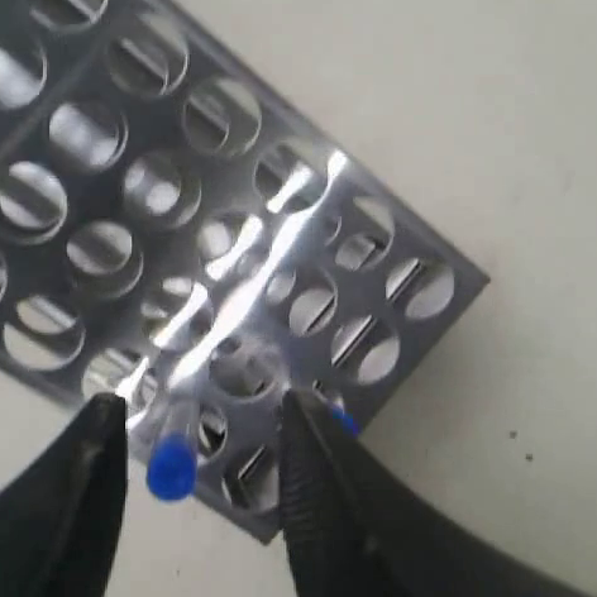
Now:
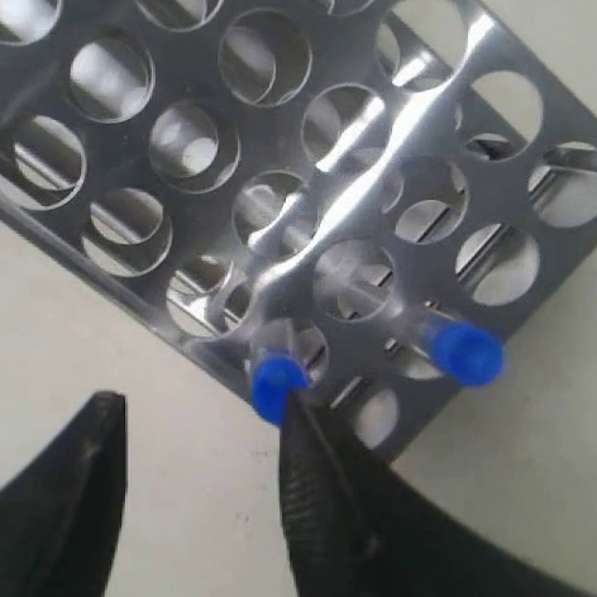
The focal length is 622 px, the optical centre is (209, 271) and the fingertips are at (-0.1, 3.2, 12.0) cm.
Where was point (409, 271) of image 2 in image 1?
[294, 357]
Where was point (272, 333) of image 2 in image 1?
[177, 412]
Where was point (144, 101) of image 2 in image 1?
[59, 224]
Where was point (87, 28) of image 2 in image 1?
[7, 167]
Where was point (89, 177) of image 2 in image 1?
[8, 289]
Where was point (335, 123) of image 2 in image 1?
[225, 239]
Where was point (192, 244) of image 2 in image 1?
[103, 342]
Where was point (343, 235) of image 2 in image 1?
[235, 330]
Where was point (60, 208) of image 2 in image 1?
out of view
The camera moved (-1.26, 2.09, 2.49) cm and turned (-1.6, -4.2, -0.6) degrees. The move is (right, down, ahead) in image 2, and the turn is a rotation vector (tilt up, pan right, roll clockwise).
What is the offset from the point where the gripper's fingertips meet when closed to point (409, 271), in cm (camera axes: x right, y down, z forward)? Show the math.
Same point in image 1: (294, 357)
Lens distortion: small
With the camera's turn undone = (294, 357) rotated by (1.6, 4.2, 0.6) degrees = (340, 341)
Shift in y = 341 − 271 = 70 px
Pixels from centre = 341 − 271 = 70 px
Depth = (focal length × move down − pixels from centre × move ahead) ÷ shift = (622 × 2.09 − 70 × 2.49) ÷ 70 = (1299.98 − 174.3) ÷ 70 = 1125.68 ÷ 70 = 16.1 cm
Right of the camera = (x − centre x) × depth ÷ focal length = (409 − 209) × 16.1 ÷ 622 = 5.2 cm
Down from the camera = (y − centre y) × depth ÷ focal length = (271 − 271) × 16.1 ÷ 622 = 0.0 cm
From the fingertips = (right, down, depth) − fingertips = (5.2, 0.0, 16.1) − (-0.1, 3.2, 12.0) = (5.3, -3.2, 4.1) cm
If I closed now, would that point be between the fingertips? no
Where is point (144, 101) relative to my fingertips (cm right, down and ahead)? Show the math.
Same point in image 1: (59, 224)
Lens distortion: small
With the camera's turn undone = (59, 224) rotated by (1.6, 4.2, 0.6) degrees = (107, 206)
Shift in y = 206 − 101 = 105 px
Pixels from centre = 206 − 271 = -65 px
Depth = (focal length × move down − pixels from centre × move ahead) ÷ shift = (622 × 2.09 − (-65) × 2.49) ÷ 105 = (1299.98 − (-161.85)) ÷ 105 = 1461.83 ÷ 105 = 13.9 cm
Right of the camera = (x − centre x) × depth ÷ focal length = (144 − 209) × 13.9 ÷ 622 = -1.5 cm
Down from the camera = (y − centre y) × depth ÷ focal length = (101 − 271) × 13.9 ÷ 622 = -3.8 cm
From the fingertips = (right, down, depth) − fingertips = (-1.5, -3.8, 13.9) − (-0.1, 3.2, 12.0) = (-1.4, -7.0, 1.9) cm
If I closed now, would that point be between the fingertips? no
